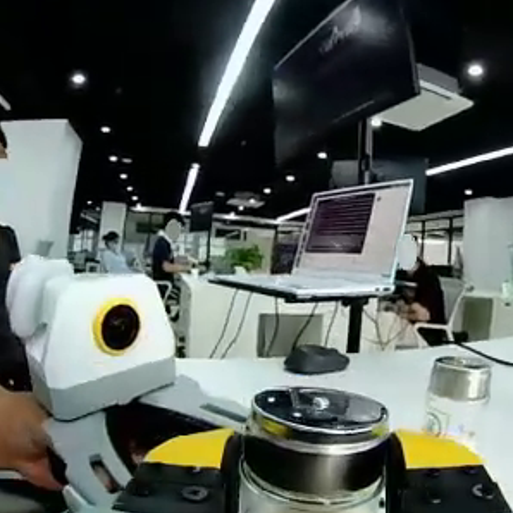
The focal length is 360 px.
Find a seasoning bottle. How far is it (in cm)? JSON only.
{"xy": [314, 441], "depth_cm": 8.7}
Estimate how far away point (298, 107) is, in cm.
96.1
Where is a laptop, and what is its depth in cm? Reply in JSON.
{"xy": [353, 231], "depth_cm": 85.8}
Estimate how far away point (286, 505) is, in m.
0.087
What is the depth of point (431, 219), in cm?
575.0
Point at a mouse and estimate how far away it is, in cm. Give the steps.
Position in the image: (310, 360)
Edge pixels: (284, 359), (348, 359)
Span in pixels = 348 − 284 = 64 px
True span ≈ 9.5 cm
Depth = focal length × true span ÷ span in pixels = 360 × 9.5 ÷ 64 = 53.4 cm
